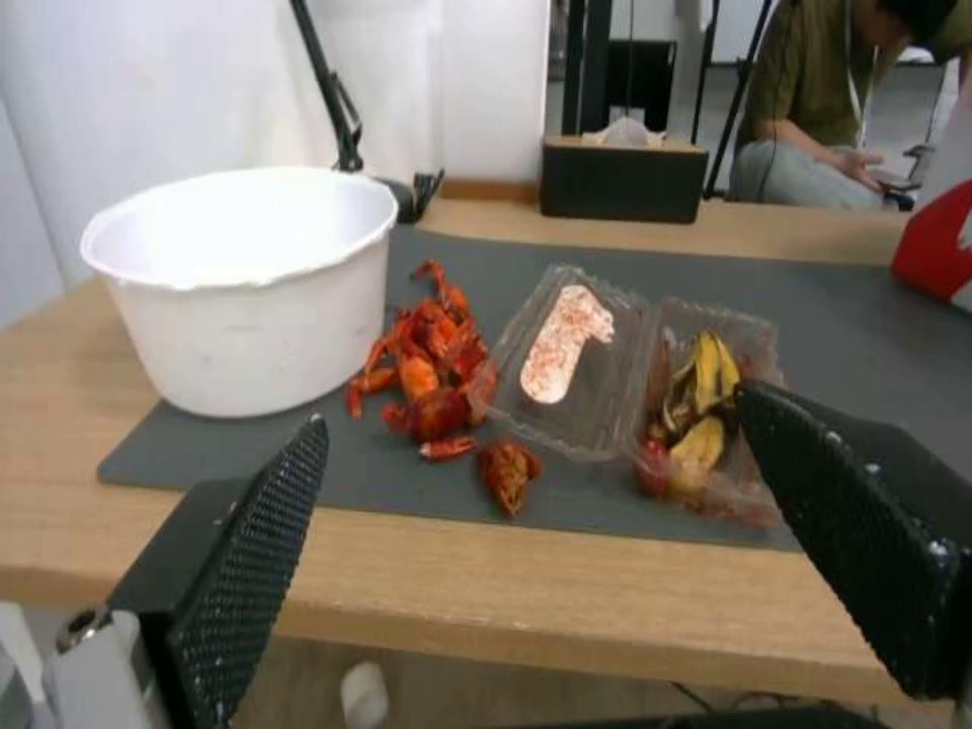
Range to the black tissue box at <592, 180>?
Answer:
I'd estimate 0.697 m.
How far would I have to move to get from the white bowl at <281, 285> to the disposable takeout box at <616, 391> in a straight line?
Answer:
Estimated: 0.230 m.
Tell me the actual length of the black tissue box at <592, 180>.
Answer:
About 0.228 m, I think.
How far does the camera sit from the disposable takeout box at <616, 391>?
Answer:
Its depth is about 0.347 m.
